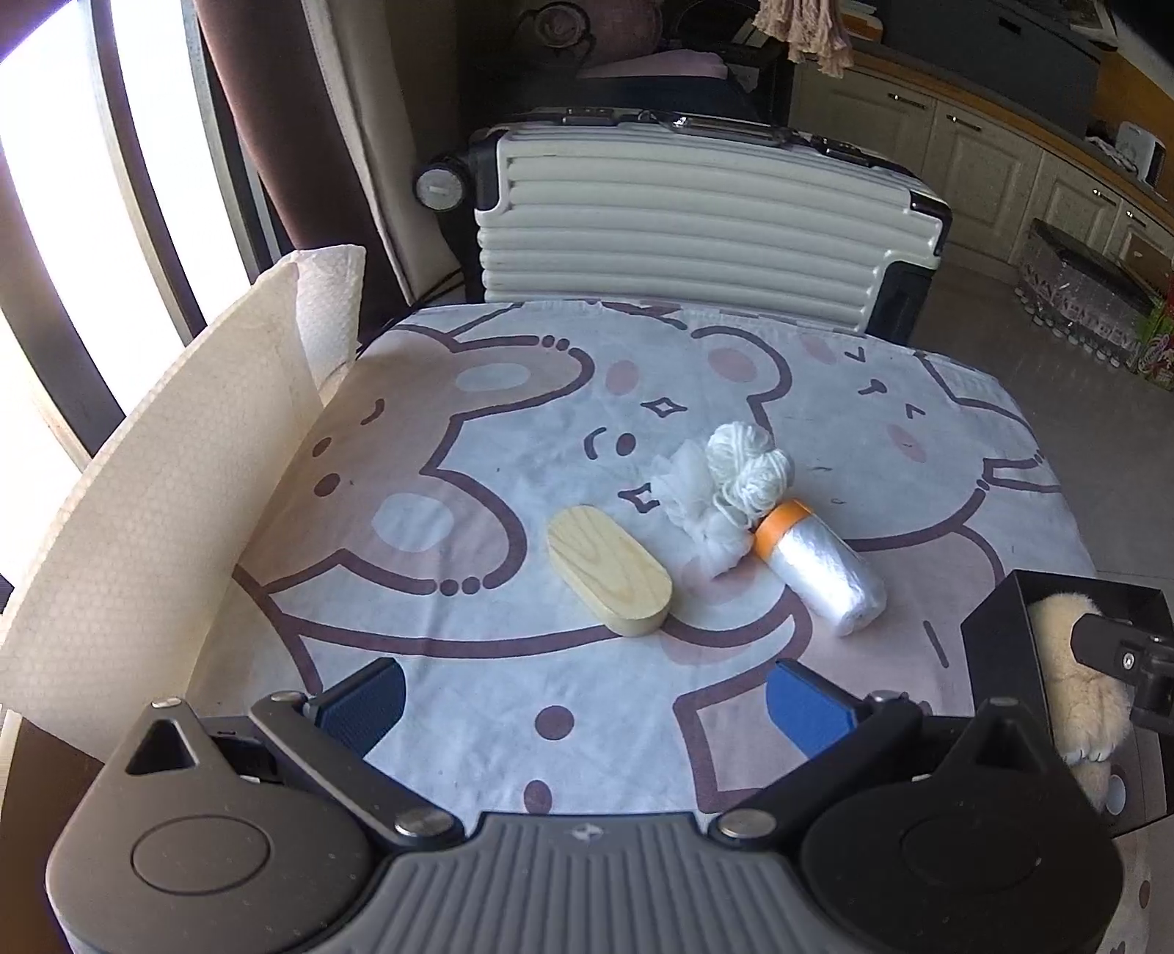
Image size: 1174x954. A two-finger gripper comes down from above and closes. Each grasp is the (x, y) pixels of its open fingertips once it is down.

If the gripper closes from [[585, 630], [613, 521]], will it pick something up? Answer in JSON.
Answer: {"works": true}

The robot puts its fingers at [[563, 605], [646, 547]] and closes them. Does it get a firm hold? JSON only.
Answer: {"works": true}

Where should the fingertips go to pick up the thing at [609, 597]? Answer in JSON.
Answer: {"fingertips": [[571, 633], [632, 525]]}

